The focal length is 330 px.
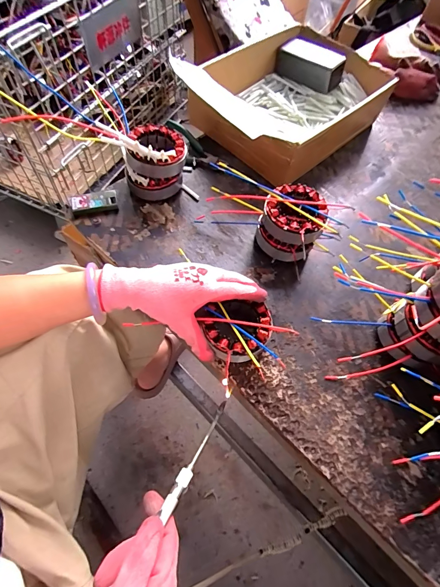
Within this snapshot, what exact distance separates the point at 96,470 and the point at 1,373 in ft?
1.963

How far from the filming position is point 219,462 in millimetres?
847

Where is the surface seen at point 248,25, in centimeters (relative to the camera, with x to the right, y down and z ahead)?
(9.0, -85.7, 105.6)

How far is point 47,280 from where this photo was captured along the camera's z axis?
1.150 ft

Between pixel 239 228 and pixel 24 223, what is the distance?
3.289 feet

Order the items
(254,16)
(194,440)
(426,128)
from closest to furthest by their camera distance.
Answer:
1. (426,128)
2. (194,440)
3. (254,16)

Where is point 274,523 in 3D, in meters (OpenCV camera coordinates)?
(0.129, 0.543, 0.778)

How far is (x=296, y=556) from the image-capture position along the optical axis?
0.754m

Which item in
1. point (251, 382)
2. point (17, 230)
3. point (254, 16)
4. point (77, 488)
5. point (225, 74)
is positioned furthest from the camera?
point (17, 230)

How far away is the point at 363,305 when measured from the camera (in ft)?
1.533

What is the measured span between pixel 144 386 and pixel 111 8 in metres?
0.978

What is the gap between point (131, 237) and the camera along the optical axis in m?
0.491

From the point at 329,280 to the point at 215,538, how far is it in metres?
0.668

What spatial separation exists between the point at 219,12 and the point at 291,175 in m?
0.805

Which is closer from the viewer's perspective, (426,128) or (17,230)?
(426,128)

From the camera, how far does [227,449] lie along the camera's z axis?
86.2cm

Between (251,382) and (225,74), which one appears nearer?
(251,382)

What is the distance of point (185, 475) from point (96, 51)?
3.514 ft

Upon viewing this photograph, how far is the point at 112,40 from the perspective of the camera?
91.8 cm

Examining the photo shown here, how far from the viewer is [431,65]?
73.2 cm

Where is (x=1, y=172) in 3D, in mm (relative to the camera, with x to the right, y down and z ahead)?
(-723, -401, 1092)

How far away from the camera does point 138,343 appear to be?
55.9 cm
